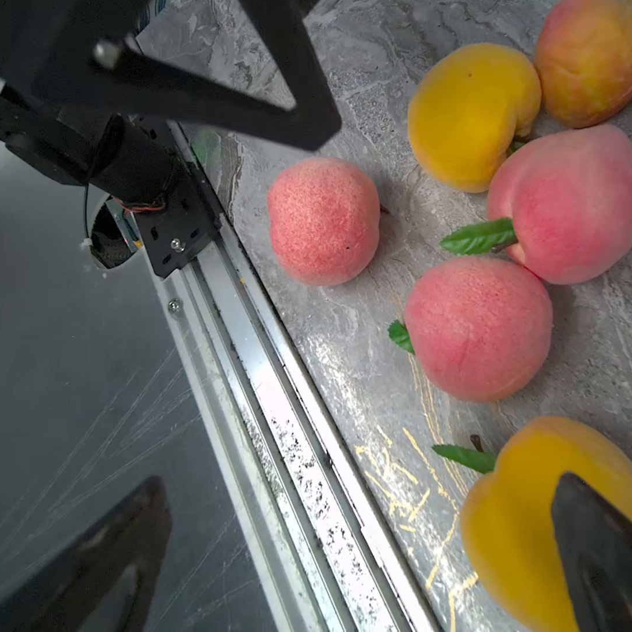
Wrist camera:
**Question:** Compared with the jaws, is the yellow peach at (x=512, y=515) on the left or the right?
**Answer:** right

**Question:** From the tips of the fingers, how far forward along the approach axis is the yellow peach at (x=512, y=515) in millimeters?
**Answer:** 37

**Question:** In the image seen by the wrist camera, must the arm shift upward or downward to aim at the yellow peach at (x=512, y=515)?
**Answer:** down

